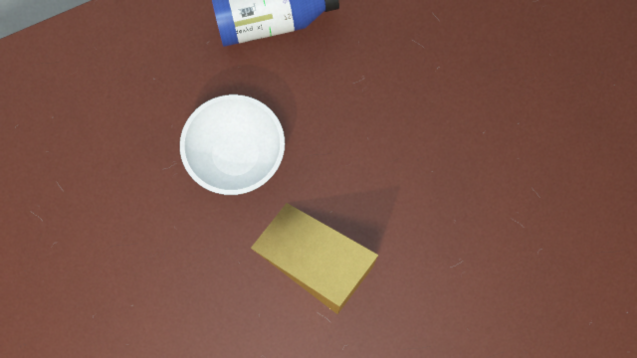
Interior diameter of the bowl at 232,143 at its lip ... 8 centimetres
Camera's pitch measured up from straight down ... 15°
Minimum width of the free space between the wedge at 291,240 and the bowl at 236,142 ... 3 centimetres
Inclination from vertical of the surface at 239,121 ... 46°
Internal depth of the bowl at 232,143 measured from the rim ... 3 centimetres
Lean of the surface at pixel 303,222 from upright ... 56°
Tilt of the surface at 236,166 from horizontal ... 0°
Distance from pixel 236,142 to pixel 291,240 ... 11 centimetres
